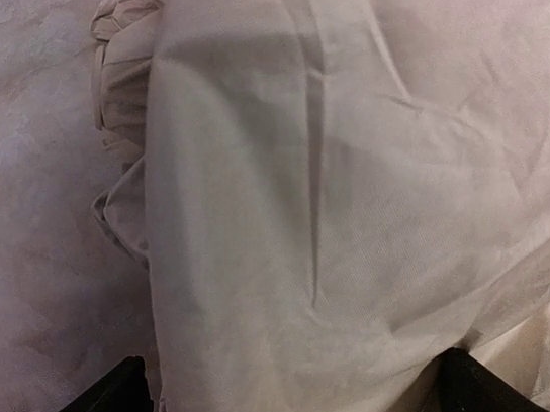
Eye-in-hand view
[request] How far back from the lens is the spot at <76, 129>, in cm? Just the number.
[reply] 15.0
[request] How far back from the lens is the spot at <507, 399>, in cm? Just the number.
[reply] 6.1
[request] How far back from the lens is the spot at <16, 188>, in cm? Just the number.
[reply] 13.3
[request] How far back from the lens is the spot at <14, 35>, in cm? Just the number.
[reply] 16.6
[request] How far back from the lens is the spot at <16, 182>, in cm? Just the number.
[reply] 13.4
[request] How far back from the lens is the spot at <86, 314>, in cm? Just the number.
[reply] 12.1
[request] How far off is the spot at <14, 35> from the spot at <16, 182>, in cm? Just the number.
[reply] 11.1
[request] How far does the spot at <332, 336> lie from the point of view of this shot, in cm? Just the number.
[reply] 6.8
